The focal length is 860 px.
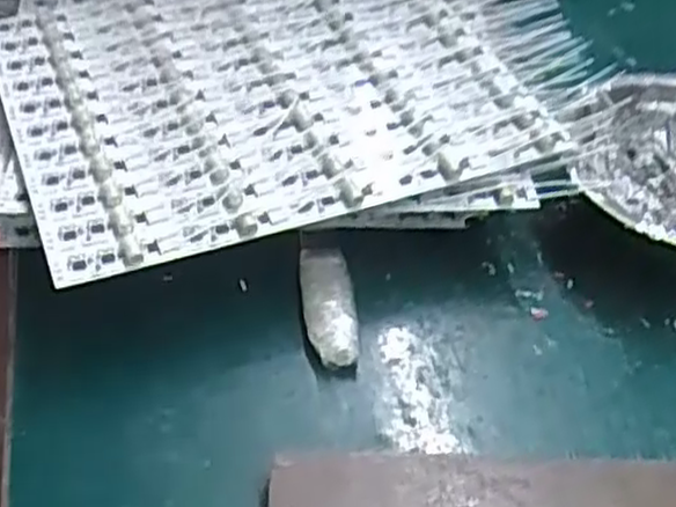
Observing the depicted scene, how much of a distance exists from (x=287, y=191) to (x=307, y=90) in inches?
2.67

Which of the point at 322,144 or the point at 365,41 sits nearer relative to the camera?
the point at 322,144

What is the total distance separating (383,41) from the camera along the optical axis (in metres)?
0.43

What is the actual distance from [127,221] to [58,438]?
9.0cm

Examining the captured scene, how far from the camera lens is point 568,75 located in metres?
0.41

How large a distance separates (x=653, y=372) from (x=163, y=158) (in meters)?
0.23

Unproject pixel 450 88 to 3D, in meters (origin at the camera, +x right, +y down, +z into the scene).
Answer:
(0.052, -0.077, 0.407)

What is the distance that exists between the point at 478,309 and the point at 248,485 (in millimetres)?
132

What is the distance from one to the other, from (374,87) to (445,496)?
19.3 cm

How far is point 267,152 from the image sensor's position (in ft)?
1.23

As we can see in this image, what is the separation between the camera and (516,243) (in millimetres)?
405

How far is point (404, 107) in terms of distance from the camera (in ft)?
1.30

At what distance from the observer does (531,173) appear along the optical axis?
380mm

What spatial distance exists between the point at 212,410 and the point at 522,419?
123 mm

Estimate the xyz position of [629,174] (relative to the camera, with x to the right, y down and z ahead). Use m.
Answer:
(0.146, -0.039, 0.439)

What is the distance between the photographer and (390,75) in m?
0.41

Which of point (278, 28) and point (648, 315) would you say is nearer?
point (648, 315)

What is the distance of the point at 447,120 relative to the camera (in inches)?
15.54

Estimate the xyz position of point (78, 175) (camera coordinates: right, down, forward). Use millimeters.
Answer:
(-112, -33, 368)

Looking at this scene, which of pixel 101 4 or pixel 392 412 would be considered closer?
pixel 392 412

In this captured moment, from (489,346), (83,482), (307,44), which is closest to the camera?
(83,482)

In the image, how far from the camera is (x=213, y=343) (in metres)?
0.37

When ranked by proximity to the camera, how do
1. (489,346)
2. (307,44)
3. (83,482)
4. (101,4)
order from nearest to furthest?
(83,482), (489,346), (307,44), (101,4)
